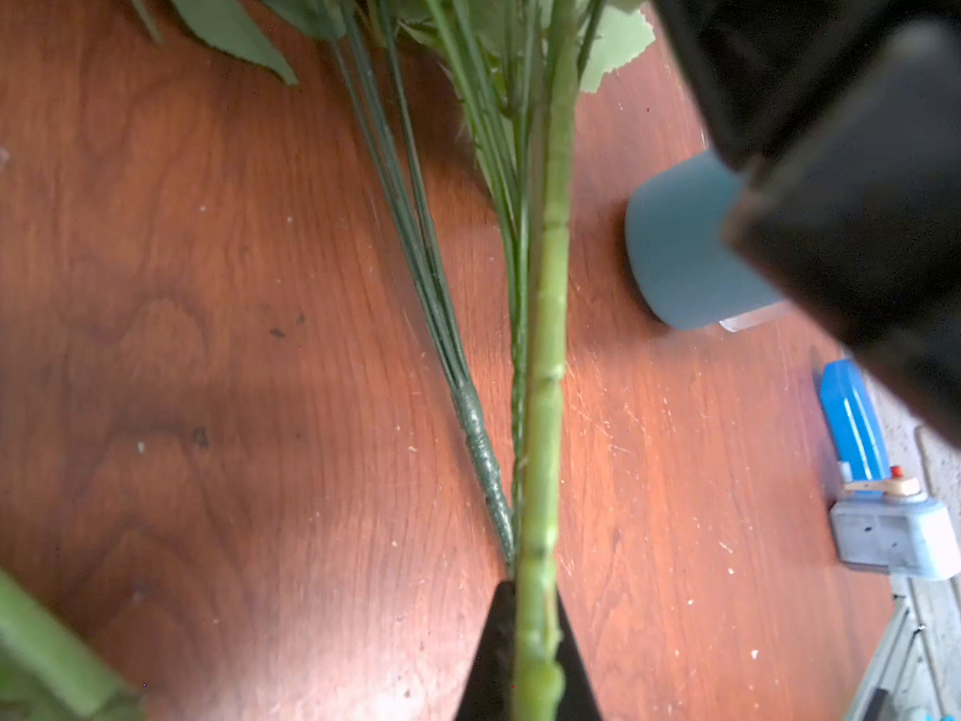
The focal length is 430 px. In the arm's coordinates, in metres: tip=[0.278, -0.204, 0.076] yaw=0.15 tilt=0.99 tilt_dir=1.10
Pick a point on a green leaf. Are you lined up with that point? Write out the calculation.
Green leaf: at (213, 13)
Spot straight below the gripper: (388, 566)
Error right in the picture ≈ -0.075 m
Error up in the picture ≈ 0.156 m
Picture right, in the arm's axes = (cos(yaw), sin(yaw)) = (cos(0.15), sin(0.15)) = (0.989, 0.149)
Picture up, in the arm's axes = (-sin(yaw), cos(yaw)) = (-0.149, 0.989)
Move = error right · picture right + error up · picture up = -0.075 · (0.989, 0.149) + 0.156 · (-0.149, 0.989) = (-0.097, 0.143) m
New position = tip + move = (0.278, -0.204) + (-0.097, 0.143) = (0.181, -0.061) m
Length of the move = √((-0.097)² + 0.143²) = 0.173 m
Lined up (within 0.02 m)? 0.173 ≥ 0.02, so no
